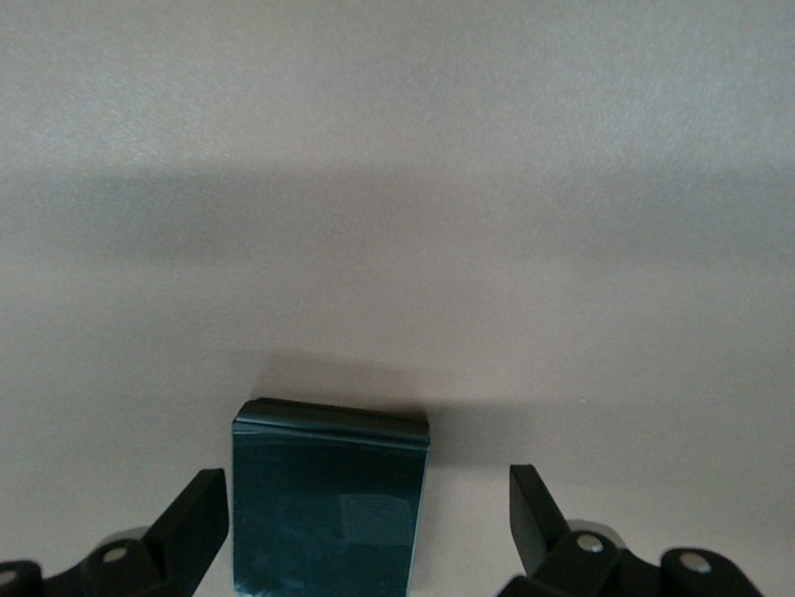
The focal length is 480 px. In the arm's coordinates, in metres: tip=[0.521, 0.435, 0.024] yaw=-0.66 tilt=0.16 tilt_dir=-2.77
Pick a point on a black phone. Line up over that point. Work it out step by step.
Black phone: pixel (328, 511)
Going straight down, the gripper lands at: (371, 465)
Error right in the image ≈ -0.017 m
Error up in the image ≈ -0.021 m
Image right, in the arm's axes = (cos(yaw), sin(yaw)) = (cos(-0.66), sin(-0.66)) = (0.790, -0.613)
Image up, in the arm's axes = (-sin(yaw), cos(yaw)) = (0.613, 0.790)
Move = error right * image right + error up * image up = -0.017 * (0.790, -0.613) + (-0.021) * (0.613, 0.790) = (-0.026, -0.006) m
Target = tip + move = (0.521, 0.435) + (-0.026, -0.006) = (0.495, 0.429) m
Length of the move = sqrt((-0.026)^2 + (-0.006)^2) = 0.027 m
Lined up to begin with (within 0.02 m)? 0.027 >= 0.02, so no
